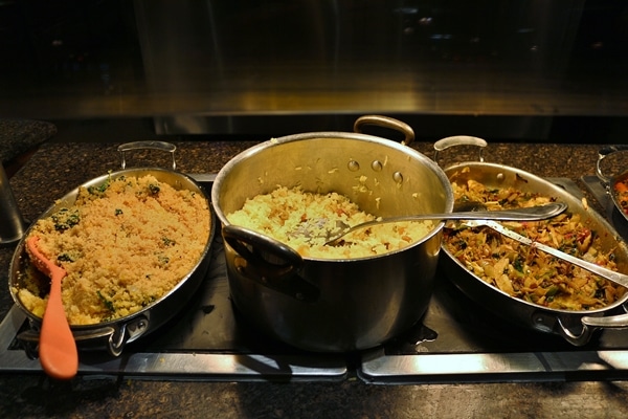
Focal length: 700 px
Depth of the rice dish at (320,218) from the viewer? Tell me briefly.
Maybe 38.5 inches.
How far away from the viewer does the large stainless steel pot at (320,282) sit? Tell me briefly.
I'd estimate 29.6 inches.
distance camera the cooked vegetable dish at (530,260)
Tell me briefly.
Depth: 36.7 inches.
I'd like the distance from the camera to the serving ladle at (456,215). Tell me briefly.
I'd estimate 31.2 inches.
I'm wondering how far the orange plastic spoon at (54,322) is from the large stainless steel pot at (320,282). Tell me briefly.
I'd say 11.8 inches.
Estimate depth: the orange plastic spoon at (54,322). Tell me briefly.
Depth: 30.5 inches.
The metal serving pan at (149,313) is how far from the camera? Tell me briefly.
32.2 inches or so.
